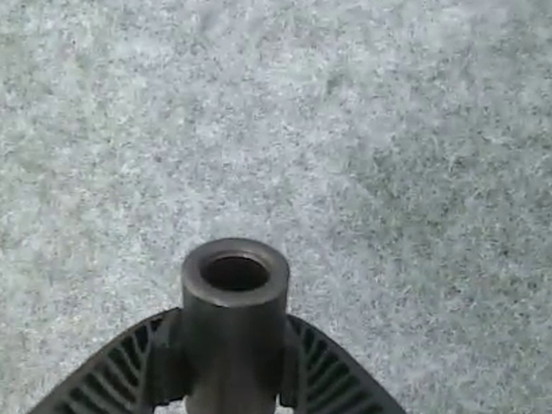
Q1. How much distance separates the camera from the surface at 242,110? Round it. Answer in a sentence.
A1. I'd say 0.23 m.

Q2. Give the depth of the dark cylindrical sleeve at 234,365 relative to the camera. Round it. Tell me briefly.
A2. 0.11 m or so.

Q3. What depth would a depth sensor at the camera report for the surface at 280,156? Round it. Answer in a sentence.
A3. It's 0.22 m away.

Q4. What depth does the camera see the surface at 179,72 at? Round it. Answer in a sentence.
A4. I'd estimate 0.23 m.

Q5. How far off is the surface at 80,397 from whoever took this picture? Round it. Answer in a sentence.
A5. The camera is 0.10 m from the surface at 80,397.

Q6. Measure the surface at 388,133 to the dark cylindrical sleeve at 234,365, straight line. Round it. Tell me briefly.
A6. Just about 0.12 m.

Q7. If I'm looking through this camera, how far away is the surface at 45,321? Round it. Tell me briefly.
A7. About 0.22 m from the camera.

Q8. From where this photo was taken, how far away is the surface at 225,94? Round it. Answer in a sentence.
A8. That's 0.23 m.

